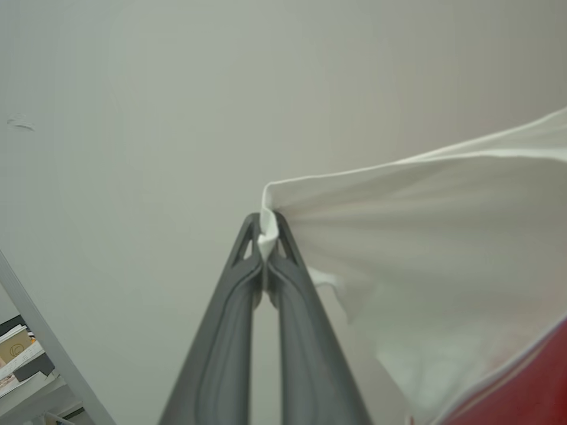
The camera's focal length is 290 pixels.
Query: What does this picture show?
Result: A grey two-fingered gripper pinches the edge of a piece of white fabric in front of a plain pale wall, with something red at the lower right and some cluttered items at the lower left.
Query: Depth to the spot at pixel [44, 127], please.
Result: 0.311 m
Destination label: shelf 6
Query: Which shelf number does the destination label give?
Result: The label gives shelf 6.
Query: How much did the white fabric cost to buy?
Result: I can't tell the fabric's price from a photo.
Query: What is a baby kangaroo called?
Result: A joey
Query: distance between the plain pale wall at pixel [141, 117] and the spot at pixel [44, 127]?
Result: 0.117 m
